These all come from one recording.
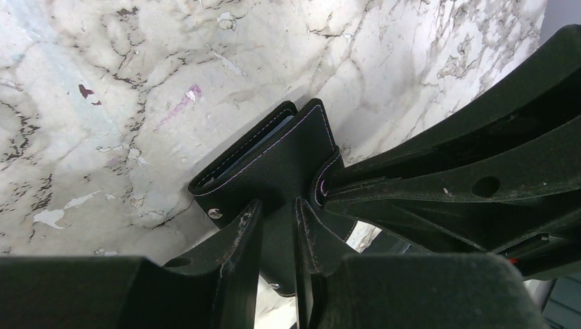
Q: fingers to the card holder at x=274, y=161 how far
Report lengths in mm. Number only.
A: 22
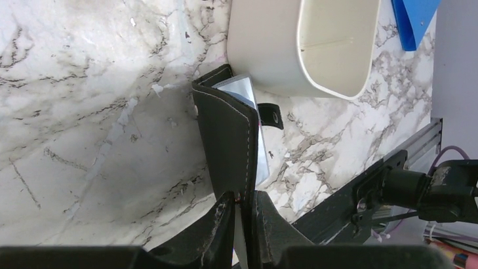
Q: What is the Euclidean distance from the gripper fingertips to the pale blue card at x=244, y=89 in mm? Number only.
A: 97
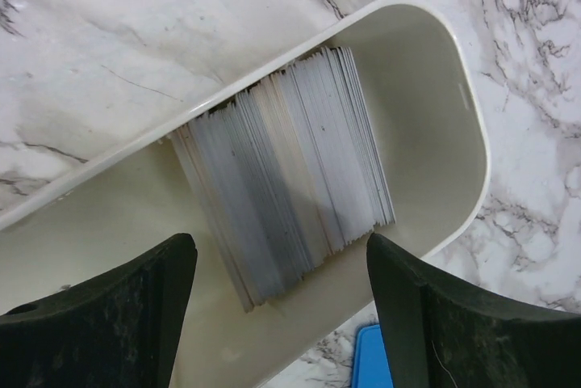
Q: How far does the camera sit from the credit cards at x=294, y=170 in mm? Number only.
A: 155
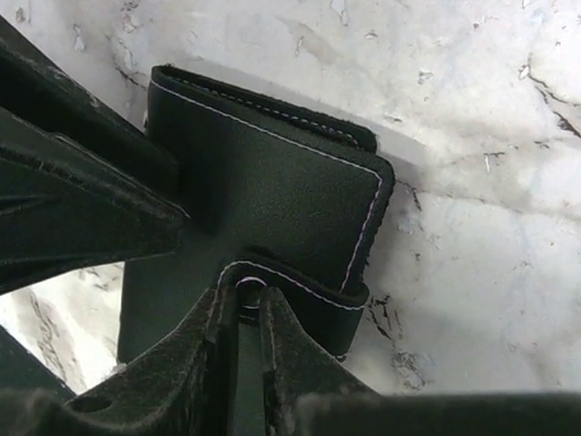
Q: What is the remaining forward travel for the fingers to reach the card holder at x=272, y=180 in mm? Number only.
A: 23
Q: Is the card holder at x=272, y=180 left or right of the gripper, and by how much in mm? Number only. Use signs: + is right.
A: +7
